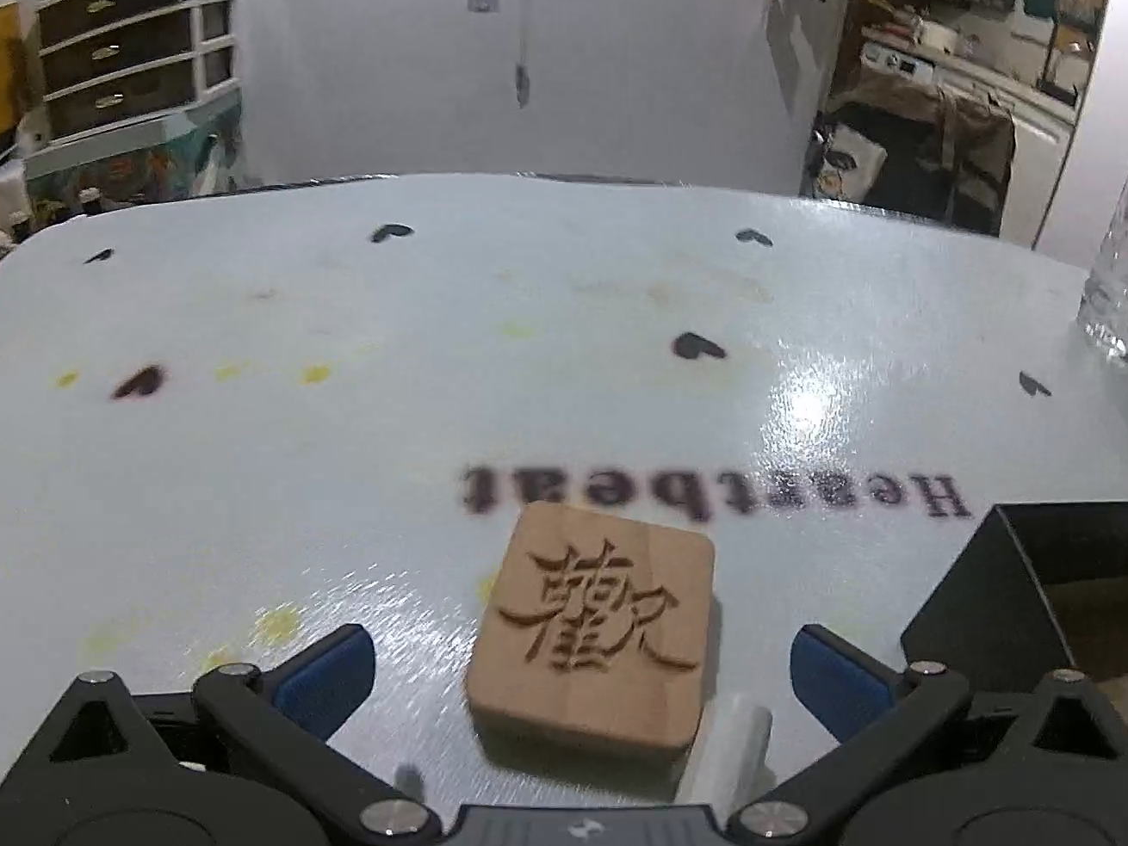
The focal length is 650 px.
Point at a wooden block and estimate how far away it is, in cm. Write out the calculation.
Pixel: (599, 650)
Edge pixels: (485, 607), (707, 658)
Size in the image = sqrt((707 - 485)^2 + (658 - 607)^2) = 228 px
True size: about 6.3 cm
Depth = focal length * true size / size in the image = 650 * 6.3 / 228 = 18.0 cm
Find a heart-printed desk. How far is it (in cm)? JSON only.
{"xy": [414, 387], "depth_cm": 27.4}
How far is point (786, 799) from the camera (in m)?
0.064
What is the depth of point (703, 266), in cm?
38.2
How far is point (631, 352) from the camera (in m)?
0.306
